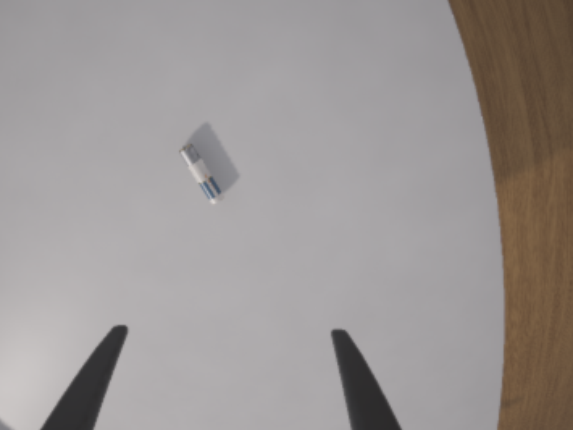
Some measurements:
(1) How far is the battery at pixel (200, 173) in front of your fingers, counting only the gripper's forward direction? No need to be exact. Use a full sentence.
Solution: The approach-axis offset between the TCP and the battery at pixel (200, 173) is 12 centimetres.
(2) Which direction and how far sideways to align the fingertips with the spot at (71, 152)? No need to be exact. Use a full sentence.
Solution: The lateral offset of the spot at (71, 152) from the gripper fingertips is 12 centimetres to the left.
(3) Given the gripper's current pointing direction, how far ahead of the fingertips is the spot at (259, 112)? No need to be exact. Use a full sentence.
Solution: The approach-axis offset between the TCP and the spot at (259, 112) is 13 centimetres.
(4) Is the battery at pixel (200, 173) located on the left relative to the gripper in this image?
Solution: yes
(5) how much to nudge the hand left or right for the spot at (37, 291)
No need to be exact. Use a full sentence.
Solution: The arm's lateral step to align the jaws with the spot at (37, 291) is 19 centimetres to the left.
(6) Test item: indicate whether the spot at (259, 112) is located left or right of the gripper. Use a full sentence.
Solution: Compared with the jaws, the spot at (259, 112) is off to the right.
